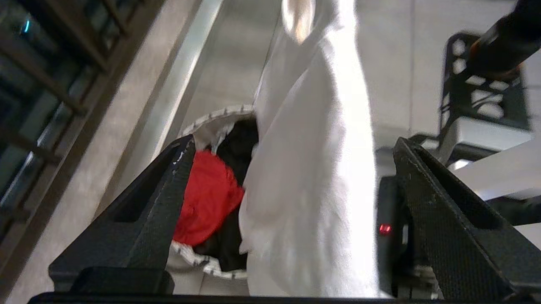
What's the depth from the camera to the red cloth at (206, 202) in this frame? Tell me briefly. Approximately 22.0 inches.
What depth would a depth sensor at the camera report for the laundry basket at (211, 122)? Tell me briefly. Depth: 26.5 inches.
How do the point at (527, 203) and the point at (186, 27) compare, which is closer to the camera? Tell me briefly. The point at (527, 203), by the look of it.
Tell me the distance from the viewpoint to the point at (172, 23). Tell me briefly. About 33.7 inches from the camera.
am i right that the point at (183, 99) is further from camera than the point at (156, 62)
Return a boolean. true
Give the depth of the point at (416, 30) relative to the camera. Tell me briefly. It's about 48.3 inches away.
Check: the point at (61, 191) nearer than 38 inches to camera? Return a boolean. true
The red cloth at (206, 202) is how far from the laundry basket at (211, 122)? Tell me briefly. Somewhere around 8.2 inches.
